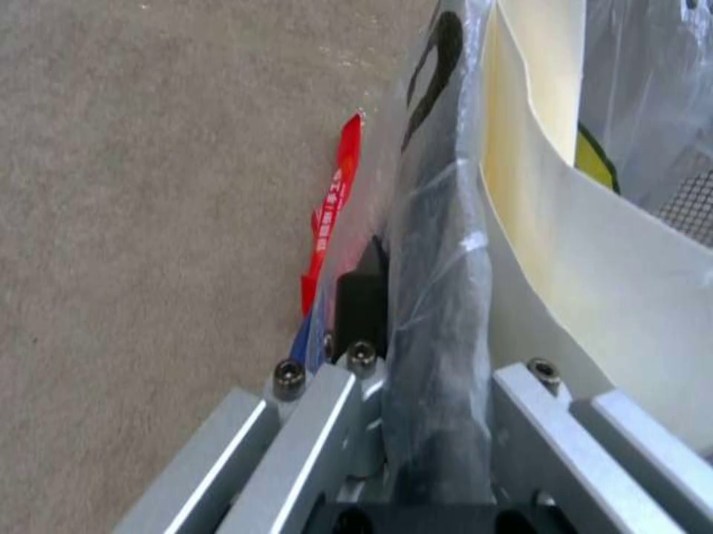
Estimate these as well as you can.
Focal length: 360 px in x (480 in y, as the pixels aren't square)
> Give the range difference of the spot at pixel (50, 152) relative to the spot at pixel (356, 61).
-17.2cm.
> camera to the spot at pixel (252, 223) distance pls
45.3cm.
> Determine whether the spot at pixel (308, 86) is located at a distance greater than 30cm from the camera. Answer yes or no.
Yes.
